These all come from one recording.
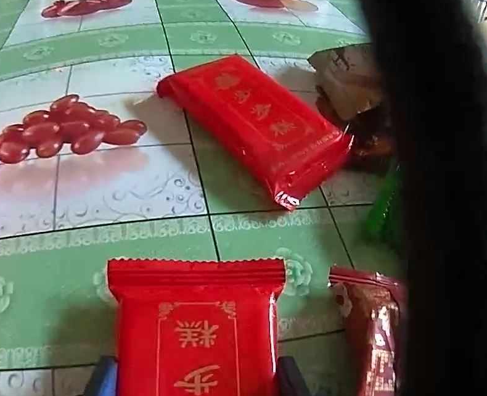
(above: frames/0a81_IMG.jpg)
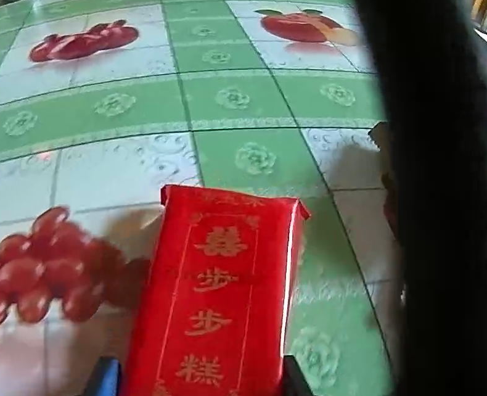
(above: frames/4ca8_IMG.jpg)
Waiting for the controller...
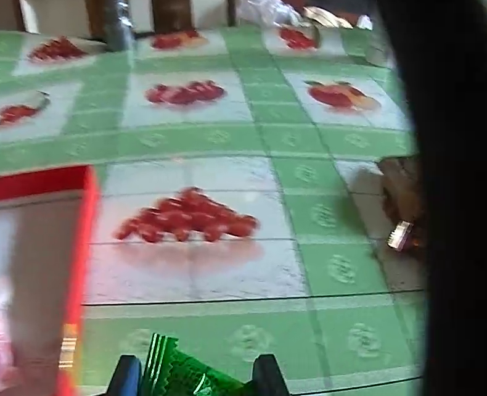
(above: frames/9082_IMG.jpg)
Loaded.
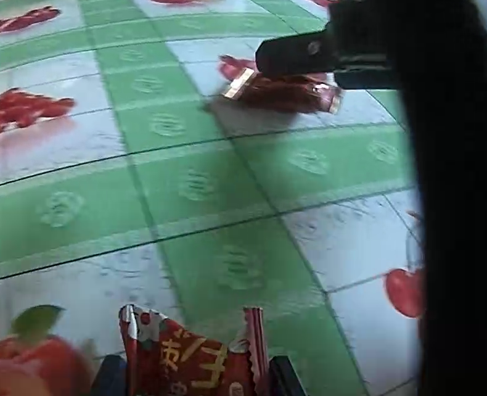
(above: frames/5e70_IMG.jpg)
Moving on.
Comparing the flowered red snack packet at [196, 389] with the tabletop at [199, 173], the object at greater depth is the tabletop.
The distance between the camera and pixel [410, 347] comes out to fourteen centimetres.
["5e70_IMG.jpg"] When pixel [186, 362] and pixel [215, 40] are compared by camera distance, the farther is pixel [215, 40].
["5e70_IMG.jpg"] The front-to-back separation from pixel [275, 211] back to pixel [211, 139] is three centimetres.
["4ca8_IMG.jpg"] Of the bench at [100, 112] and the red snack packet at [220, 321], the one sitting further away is the bench.
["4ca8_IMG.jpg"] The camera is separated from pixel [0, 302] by twelve centimetres.
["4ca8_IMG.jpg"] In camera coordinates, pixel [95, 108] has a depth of twenty centimetres.
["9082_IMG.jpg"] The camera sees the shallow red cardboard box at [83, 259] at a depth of twenty centimetres.
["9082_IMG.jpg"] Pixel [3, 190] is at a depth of twenty-five centimetres.
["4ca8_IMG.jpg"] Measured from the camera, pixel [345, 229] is sixteen centimetres away.
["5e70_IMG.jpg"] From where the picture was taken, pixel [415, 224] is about twenty centimetres away.
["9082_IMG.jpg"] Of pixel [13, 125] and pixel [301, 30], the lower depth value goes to pixel [13, 125].
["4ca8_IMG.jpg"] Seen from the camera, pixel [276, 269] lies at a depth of twelve centimetres.
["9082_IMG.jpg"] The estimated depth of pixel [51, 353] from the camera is seventeen centimetres.
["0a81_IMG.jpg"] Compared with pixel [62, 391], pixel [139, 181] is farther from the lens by seven centimetres.
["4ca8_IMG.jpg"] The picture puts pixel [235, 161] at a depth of eighteen centimetres.
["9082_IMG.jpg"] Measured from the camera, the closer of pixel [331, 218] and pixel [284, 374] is pixel [284, 374].
